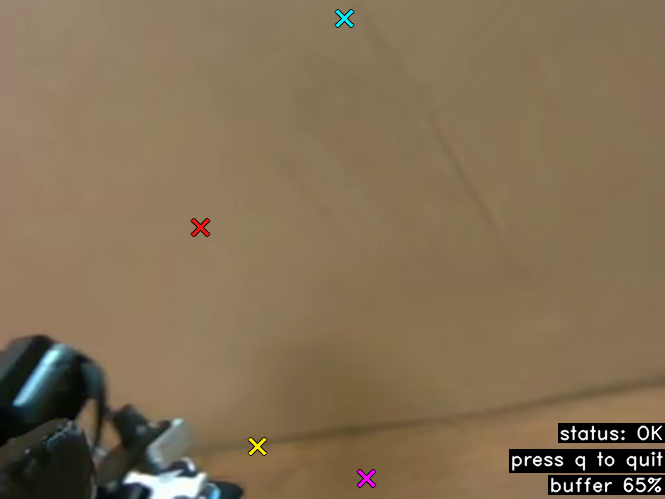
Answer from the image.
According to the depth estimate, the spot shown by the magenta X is 780 millimetres from the camera.
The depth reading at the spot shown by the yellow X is 965 millimetres.
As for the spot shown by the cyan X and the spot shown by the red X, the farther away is the spot shown by the red X.
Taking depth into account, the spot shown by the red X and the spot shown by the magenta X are 360 millimetres apart.
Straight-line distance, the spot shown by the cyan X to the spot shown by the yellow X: 682 millimetres.
